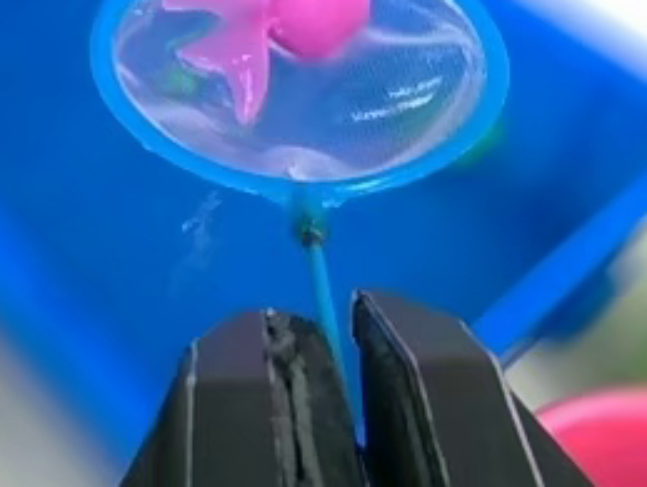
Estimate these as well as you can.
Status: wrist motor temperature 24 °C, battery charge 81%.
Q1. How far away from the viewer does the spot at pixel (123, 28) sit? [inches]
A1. 7.4

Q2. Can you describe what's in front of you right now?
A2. I can see my two dark gripper fingers around the thin handle of a small round net with a blue rim. A shiny pink toy with a fish-like tail is in the net, which is over a blue tub. Part of a rounded pinkish-red object shows in the bottom right corner.

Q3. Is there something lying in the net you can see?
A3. Yes, a pink toy.

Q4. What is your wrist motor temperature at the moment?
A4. 24 °C.

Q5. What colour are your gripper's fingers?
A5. Black or dark grey.

